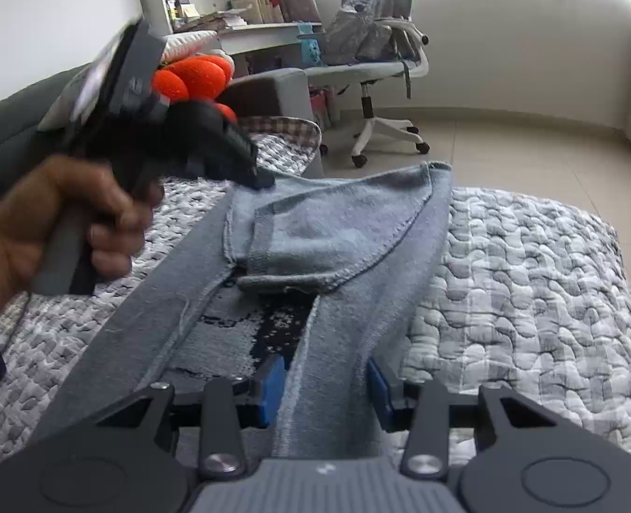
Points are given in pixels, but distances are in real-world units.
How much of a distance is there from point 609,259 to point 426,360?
240 mm

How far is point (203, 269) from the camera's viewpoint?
0.308 m

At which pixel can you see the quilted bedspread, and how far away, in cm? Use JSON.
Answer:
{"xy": [531, 269], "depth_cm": 23.8}

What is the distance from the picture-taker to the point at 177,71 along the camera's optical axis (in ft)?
2.135

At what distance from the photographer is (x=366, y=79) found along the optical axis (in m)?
1.353

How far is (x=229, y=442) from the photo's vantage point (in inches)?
2.42

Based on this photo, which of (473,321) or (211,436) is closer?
(211,436)

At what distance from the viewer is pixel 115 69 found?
0.162 metres

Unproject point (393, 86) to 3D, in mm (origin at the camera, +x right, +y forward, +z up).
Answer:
(510, 2091, 1144)

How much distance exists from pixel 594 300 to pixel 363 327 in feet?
0.601

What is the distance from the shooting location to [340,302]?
0.761 ft

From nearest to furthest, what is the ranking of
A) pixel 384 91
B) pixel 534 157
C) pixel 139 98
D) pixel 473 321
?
pixel 139 98, pixel 473 321, pixel 534 157, pixel 384 91

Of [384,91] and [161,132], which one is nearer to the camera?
[161,132]

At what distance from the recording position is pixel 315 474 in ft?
0.172

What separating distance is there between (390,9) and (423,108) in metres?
0.859

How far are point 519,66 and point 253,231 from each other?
219.7 cm

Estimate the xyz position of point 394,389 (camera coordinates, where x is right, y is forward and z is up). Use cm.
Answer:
(2.3, 9.4, -3.8)

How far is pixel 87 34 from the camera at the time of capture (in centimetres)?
94.3
